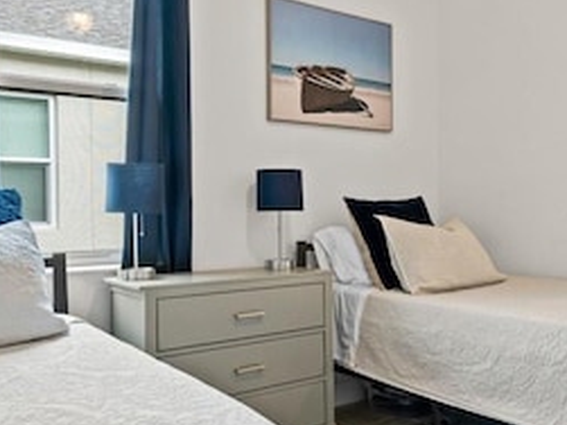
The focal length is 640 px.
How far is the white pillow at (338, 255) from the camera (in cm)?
312.5
